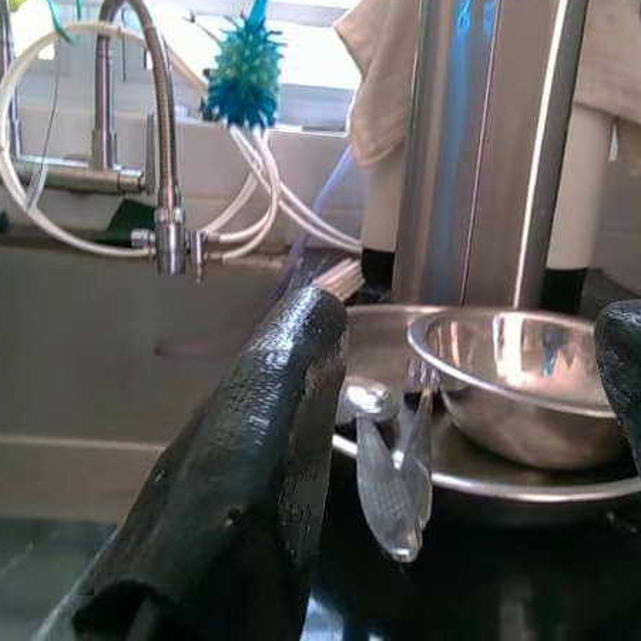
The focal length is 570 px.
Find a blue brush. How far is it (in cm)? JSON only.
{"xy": [242, 96], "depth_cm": 47.0}
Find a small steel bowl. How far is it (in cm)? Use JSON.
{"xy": [537, 419], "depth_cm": 22.4}
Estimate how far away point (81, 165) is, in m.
0.574
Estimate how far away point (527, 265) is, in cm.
40.0
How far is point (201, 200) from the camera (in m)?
0.629
